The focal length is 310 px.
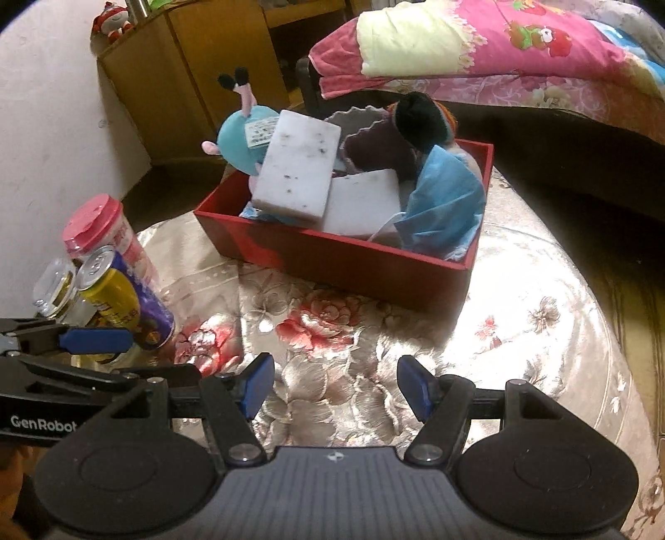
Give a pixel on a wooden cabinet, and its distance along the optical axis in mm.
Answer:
(186, 70), 580 mm

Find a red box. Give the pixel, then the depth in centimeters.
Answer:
(345, 261), 25.2 centimeters

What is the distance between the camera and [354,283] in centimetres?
27.2

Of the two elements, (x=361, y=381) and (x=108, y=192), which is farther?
(x=108, y=192)

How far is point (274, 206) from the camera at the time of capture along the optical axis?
0.235m

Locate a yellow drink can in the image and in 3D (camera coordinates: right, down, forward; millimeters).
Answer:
(120, 297), at (-193, 8, 230)

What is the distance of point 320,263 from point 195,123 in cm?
75.8

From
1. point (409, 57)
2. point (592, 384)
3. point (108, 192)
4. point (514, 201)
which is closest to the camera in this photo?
point (592, 384)

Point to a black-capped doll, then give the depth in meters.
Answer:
(420,118), 0.211 meters

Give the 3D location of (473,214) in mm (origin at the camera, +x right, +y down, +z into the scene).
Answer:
(100, -54, 204)

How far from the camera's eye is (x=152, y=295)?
10.79 inches

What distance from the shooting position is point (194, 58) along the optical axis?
1.882 ft

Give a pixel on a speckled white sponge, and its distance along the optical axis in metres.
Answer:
(297, 165), 0.243 metres

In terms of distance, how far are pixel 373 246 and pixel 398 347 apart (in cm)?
8.6

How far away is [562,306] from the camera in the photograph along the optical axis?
229 millimetres

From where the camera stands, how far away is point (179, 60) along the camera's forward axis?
0.550 meters

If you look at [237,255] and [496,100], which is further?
[496,100]

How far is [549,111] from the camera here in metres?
0.344

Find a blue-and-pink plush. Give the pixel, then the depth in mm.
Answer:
[238,139], 274 mm

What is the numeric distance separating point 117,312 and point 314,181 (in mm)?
214

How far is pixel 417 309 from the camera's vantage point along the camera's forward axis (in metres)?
0.261

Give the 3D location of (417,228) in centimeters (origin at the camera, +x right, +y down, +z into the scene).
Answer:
(6.1, -4.5, 22.1)

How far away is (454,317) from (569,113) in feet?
1.374
